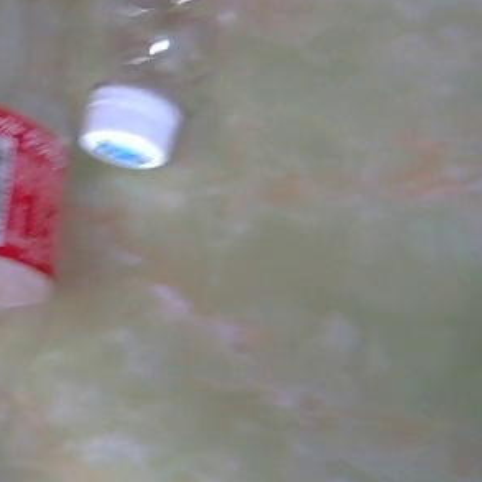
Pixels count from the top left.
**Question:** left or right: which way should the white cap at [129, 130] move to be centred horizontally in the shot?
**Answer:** right

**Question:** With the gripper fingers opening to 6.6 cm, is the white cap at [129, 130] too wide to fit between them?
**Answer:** no

